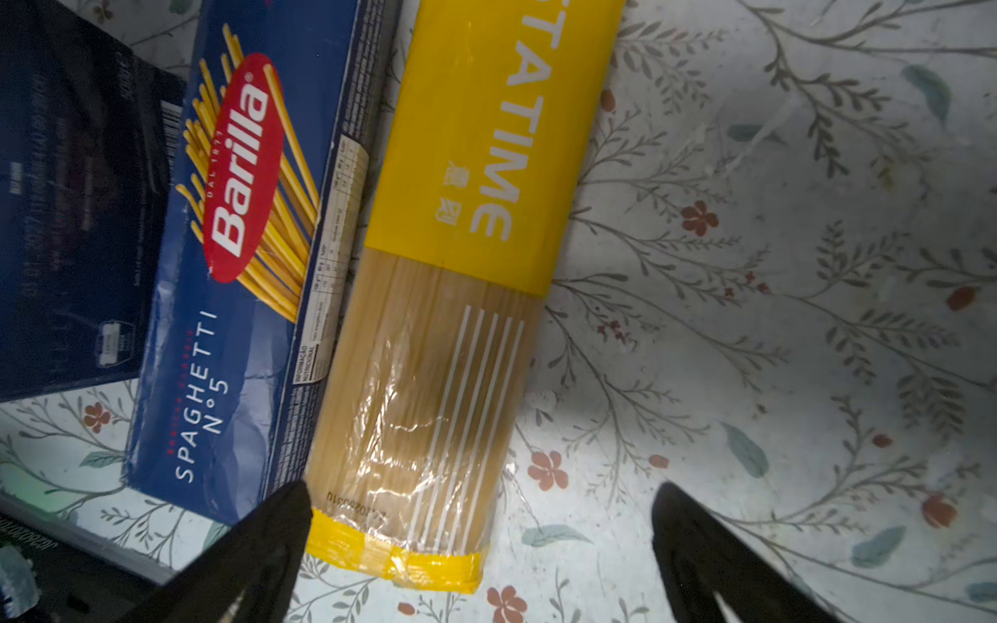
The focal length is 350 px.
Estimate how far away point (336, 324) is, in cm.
16.0
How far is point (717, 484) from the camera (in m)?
0.149
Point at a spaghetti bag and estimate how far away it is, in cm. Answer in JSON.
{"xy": [507, 63], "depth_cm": 13.3}
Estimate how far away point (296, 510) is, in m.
0.088
